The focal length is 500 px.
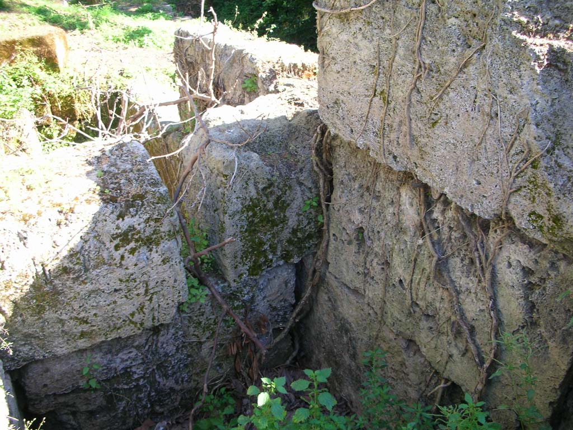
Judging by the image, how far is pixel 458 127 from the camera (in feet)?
7.89

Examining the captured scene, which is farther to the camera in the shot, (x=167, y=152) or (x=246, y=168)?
(x=167, y=152)

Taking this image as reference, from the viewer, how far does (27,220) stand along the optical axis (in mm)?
2777

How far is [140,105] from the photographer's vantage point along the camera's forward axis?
4.20 meters

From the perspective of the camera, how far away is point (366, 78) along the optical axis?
286 centimetres

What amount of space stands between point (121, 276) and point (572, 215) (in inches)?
94.3

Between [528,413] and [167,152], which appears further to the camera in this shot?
[167,152]

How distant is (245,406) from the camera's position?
385 centimetres

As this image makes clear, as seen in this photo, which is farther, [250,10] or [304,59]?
[250,10]

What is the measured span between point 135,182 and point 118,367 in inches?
50.1

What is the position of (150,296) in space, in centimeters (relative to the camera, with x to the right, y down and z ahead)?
(-86, 52, 318)

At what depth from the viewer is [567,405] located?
7.92 feet

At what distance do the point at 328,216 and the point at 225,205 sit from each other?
79 cm

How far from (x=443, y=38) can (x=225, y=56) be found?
336cm

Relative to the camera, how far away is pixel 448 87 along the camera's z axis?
240 cm

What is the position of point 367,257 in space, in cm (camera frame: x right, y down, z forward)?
(54, 29, 337)

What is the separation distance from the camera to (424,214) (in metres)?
2.84

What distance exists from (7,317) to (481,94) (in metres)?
2.73

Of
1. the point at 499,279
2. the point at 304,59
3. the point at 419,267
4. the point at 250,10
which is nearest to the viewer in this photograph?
the point at 499,279

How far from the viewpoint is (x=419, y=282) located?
297 cm

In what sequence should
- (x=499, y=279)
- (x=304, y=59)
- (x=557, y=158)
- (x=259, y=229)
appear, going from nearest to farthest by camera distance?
(x=557, y=158) → (x=499, y=279) → (x=259, y=229) → (x=304, y=59)

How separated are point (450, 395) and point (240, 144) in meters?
2.08

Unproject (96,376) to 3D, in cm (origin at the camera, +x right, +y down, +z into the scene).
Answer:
(-125, 106, 330)
